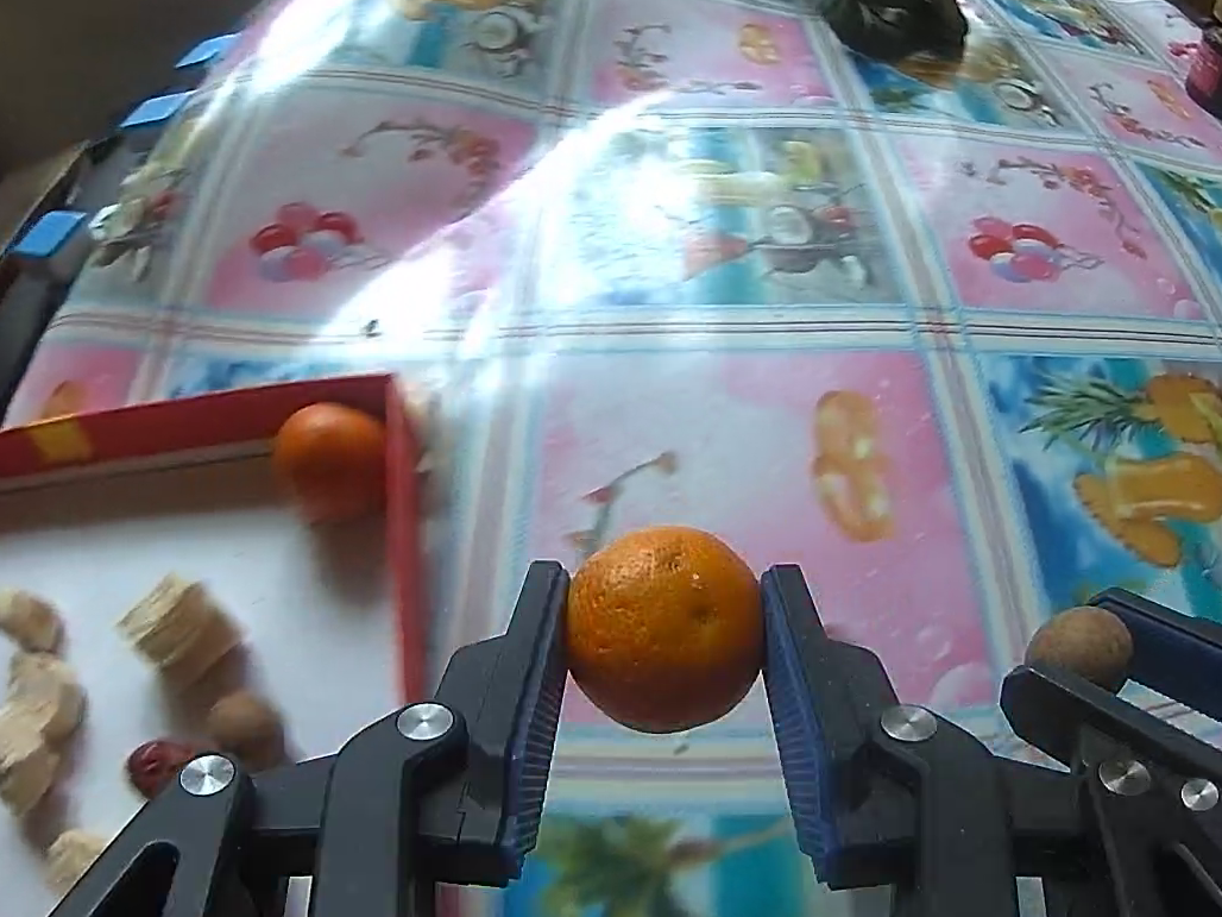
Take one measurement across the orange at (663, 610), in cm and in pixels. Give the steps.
True size: about 3.2 cm
Edges: (663, 527), (663, 732)
Apparent size = 732 - 527 = 205 px
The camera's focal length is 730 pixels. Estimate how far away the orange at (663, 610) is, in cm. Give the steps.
Depth = focal length * true size / apparent size = 730 * 3.2 / 205 = 11.4 cm
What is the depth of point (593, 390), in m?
0.24
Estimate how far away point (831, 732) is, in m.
0.08
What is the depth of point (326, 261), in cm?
27.4
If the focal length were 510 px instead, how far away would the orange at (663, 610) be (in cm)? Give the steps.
Depth = focal length * true size / apparent size = 510 * 3.2 / 205 = 8.0 cm
